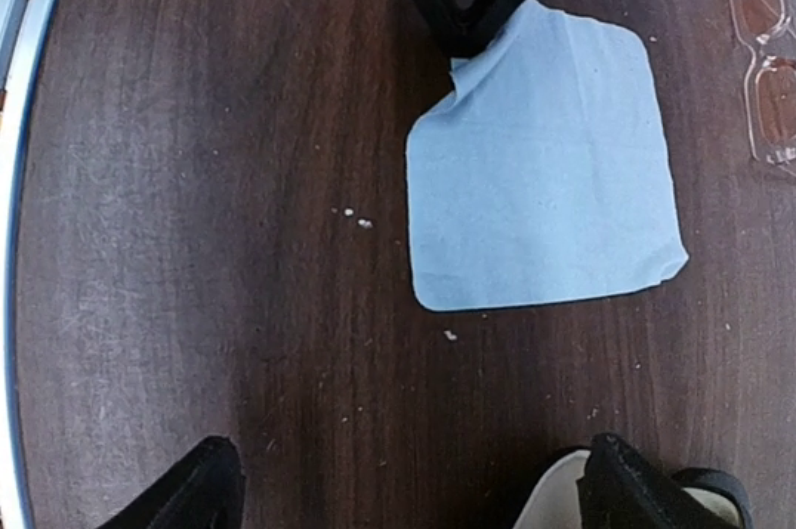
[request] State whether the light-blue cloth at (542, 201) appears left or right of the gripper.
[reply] I'd say right.
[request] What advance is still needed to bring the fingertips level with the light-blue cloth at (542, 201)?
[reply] 11.9 centimeters from the fingertips.
